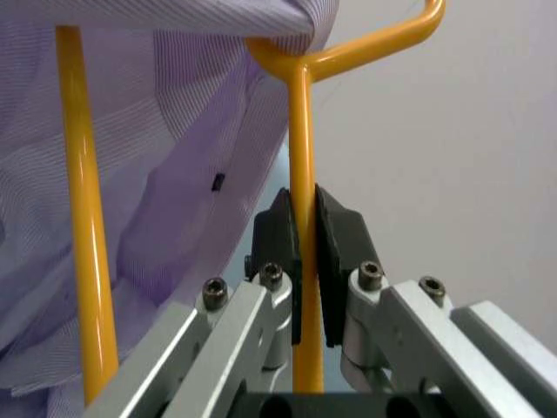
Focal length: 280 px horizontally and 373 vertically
| nearer to lens (point (502, 97) / point (307, 347)) | point (307, 347) |
| distance camera to point (349, 166) | 64 centimeters |
| distance from camera to point (416, 253) | 60 centimeters |
